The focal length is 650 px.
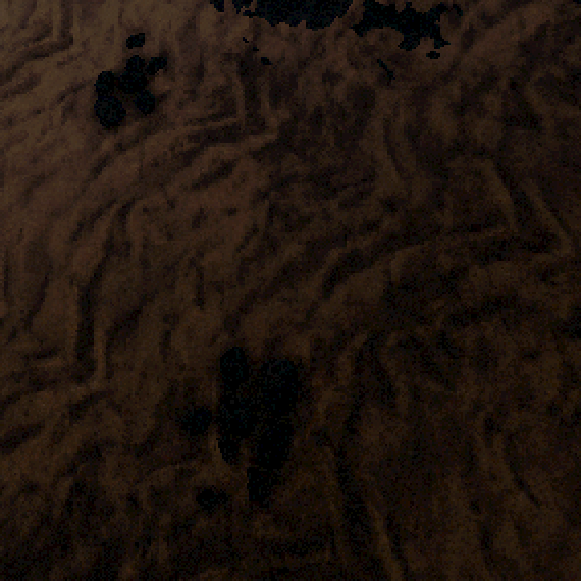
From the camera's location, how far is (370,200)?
2.94 metres

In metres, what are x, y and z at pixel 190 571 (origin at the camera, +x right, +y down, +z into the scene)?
(-0.35, 0.92, 2.42)

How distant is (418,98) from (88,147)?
69.0 inches

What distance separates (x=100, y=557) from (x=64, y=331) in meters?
0.96

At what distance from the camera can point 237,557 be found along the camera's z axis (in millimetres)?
2409

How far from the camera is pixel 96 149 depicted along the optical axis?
11.1 ft

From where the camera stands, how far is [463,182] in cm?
287

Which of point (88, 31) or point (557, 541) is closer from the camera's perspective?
point (557, 541)

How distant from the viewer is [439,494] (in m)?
2.38

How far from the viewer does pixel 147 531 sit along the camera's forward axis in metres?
2.52

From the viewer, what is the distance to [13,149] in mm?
3460

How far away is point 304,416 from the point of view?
260 cm

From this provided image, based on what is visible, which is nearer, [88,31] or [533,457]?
[533,457]

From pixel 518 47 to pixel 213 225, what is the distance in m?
1.70

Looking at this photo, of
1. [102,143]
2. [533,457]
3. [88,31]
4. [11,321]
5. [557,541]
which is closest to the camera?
[557,541]

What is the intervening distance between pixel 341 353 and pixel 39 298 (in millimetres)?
1488

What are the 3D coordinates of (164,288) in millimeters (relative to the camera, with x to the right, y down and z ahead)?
(-584, -29, 3000)

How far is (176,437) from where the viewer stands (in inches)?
106

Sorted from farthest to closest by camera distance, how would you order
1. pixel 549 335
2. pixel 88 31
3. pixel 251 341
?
pixel 88 31
pixel 251 341
pixel 549 335

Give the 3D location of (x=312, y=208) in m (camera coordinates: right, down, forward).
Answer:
(0.10, -0.39, 2.98)

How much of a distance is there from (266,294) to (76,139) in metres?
1.43

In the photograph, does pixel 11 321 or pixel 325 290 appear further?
pixel 11 321

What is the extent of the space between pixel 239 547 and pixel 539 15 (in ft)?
8.69
